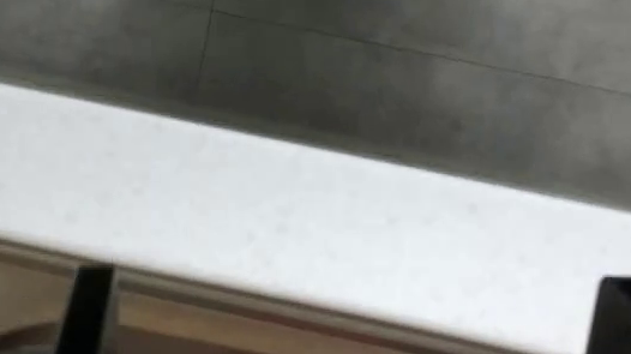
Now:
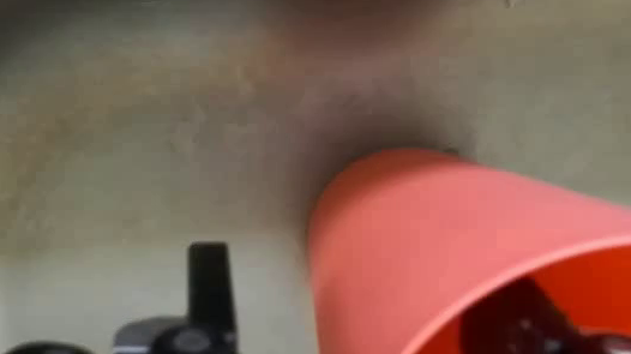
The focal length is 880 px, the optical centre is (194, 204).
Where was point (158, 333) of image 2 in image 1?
on the gripper
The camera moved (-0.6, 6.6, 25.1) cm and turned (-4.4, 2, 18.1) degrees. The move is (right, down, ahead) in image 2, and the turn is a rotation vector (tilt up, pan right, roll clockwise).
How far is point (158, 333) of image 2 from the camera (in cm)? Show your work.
Same point in image 1: it moves with the camera, so can't triangulate
Depth ~ 13.2 cm
